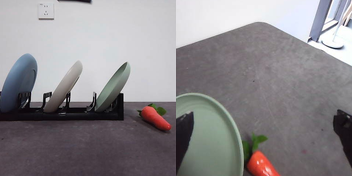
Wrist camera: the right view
The green plate at column 206, row 139 vs. the carrot at column 264, row 169 — which is nearer the gripper? Reply in plain English.

The closer one is the green plate.

